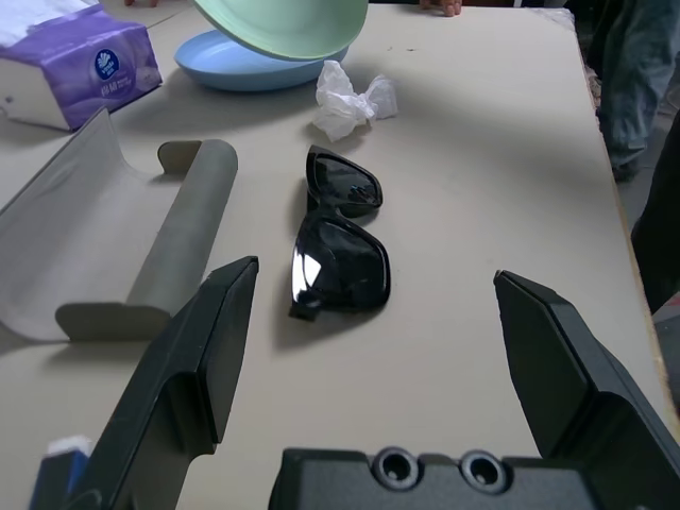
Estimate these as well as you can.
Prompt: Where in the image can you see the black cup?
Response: I can't find the black cup in this picture.

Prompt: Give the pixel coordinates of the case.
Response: (116, 244)

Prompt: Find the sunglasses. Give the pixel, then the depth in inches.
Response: (340, 233), 9.3 inches

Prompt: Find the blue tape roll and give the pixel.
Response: I can't tell, because I don't see any blue tape roll.

